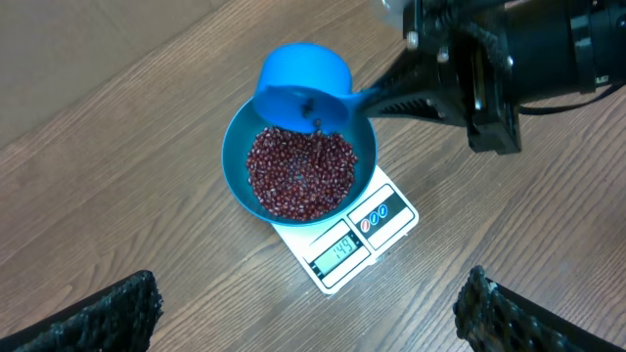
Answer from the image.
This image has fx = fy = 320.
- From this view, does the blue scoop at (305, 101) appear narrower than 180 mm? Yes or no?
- yes
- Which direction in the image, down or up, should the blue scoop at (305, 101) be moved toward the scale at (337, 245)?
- down
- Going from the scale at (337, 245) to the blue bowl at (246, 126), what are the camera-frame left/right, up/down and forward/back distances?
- 108 mm left, 143 mm up, 13 mm back
